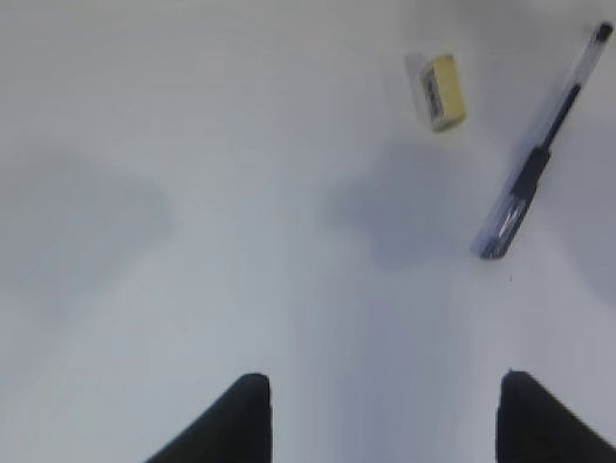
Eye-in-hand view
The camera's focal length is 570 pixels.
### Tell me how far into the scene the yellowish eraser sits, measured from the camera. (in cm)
29.2 cm.

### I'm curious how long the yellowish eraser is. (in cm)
3.5 cm.

